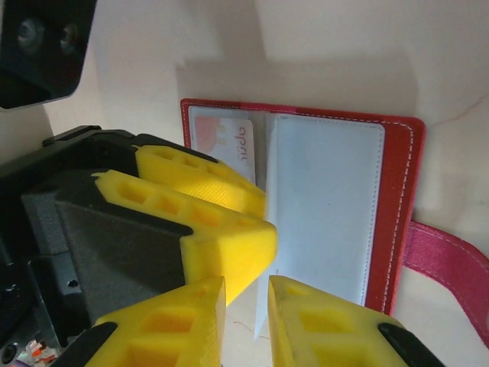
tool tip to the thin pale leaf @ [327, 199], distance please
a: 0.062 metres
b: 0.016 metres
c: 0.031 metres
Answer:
a
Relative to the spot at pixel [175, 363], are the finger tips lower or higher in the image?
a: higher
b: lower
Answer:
a
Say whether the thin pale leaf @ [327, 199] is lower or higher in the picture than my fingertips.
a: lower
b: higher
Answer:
b
